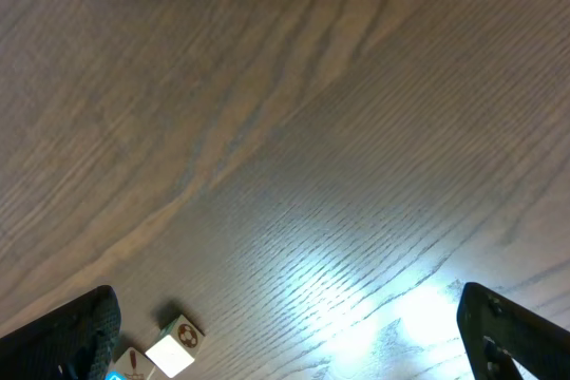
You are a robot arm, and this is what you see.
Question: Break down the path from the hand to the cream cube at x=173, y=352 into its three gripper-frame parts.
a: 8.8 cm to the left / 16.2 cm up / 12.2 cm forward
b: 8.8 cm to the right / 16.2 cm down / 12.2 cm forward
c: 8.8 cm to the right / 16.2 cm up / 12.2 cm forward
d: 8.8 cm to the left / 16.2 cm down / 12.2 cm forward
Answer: d

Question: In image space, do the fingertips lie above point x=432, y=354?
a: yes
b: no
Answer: a

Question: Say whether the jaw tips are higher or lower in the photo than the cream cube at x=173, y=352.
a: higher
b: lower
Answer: a

